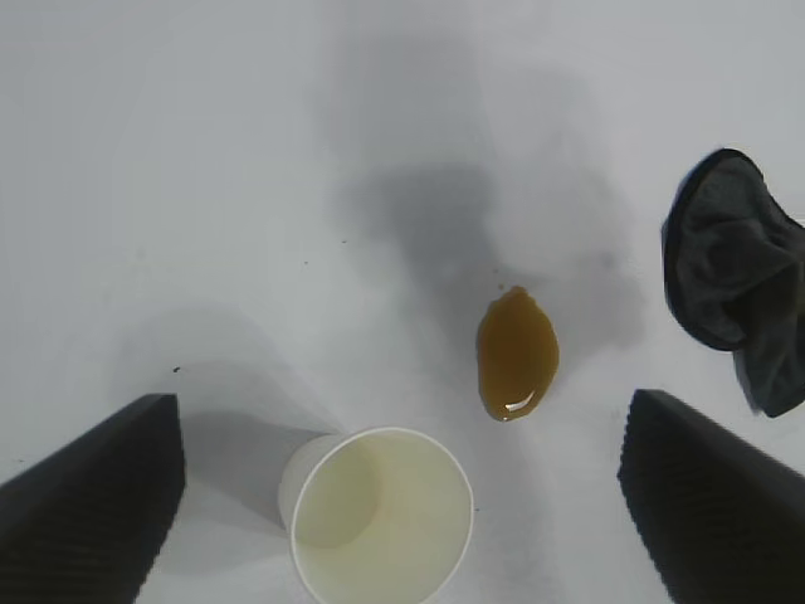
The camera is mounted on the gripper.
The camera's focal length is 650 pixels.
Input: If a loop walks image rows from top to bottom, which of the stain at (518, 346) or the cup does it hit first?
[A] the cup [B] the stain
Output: B
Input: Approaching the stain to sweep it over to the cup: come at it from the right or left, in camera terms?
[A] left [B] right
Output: B
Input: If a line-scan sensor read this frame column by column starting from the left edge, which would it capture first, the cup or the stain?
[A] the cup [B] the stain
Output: A
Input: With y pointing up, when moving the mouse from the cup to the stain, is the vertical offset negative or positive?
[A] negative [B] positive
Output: B
